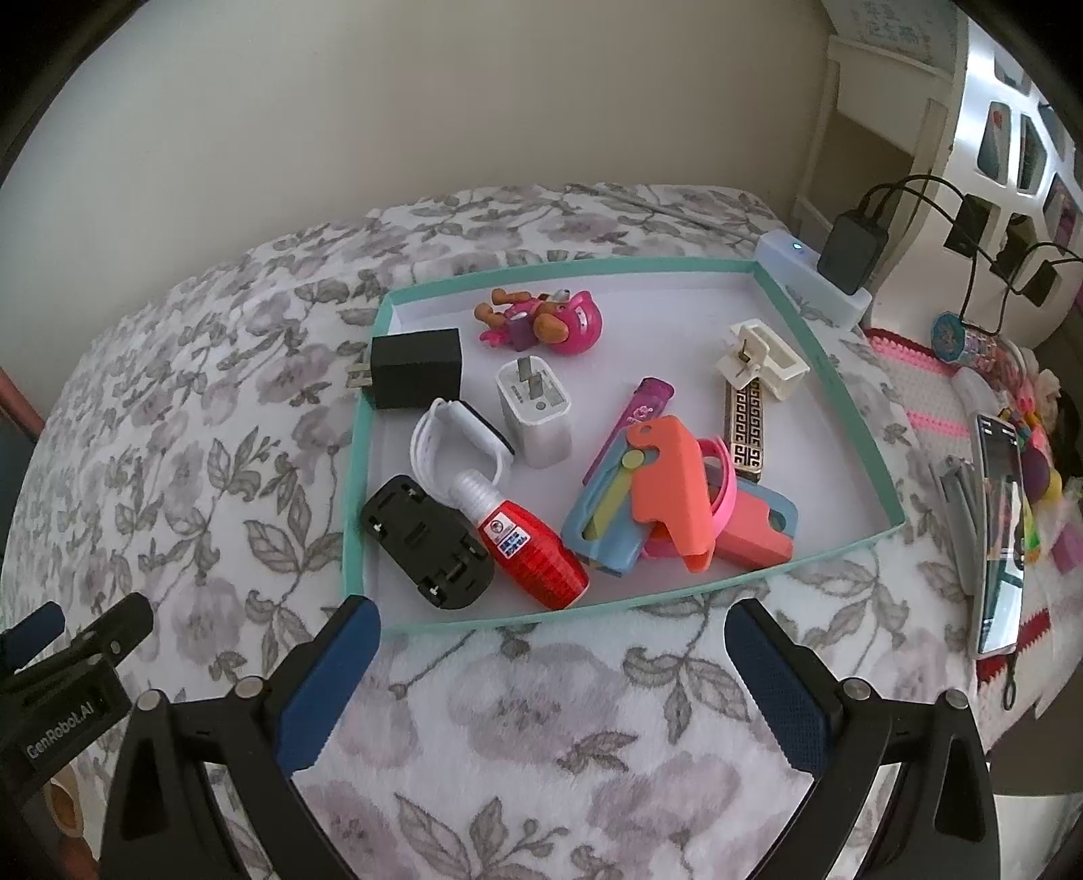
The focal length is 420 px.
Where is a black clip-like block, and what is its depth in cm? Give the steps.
Pixel: (426, 542)
Edges: (400, 568), (461, 514)
Apparent span = √((461 - 400)² + (568 - 514)²) = 81 px
Physical span ≈ 3.7 cm
Distance from the camera = focal length · physical span / apparent span = 420 · 3.7 / 81 = 19.2 cm
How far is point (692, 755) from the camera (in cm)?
15.2
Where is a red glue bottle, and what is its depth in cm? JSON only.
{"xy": [528, 549], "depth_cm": 17.4}
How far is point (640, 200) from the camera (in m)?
0.369
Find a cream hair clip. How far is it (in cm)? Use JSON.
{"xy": [761, 360], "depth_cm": 20.8}
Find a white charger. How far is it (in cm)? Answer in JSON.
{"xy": [535, 414], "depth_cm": 18.9}
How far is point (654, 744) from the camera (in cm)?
15.7
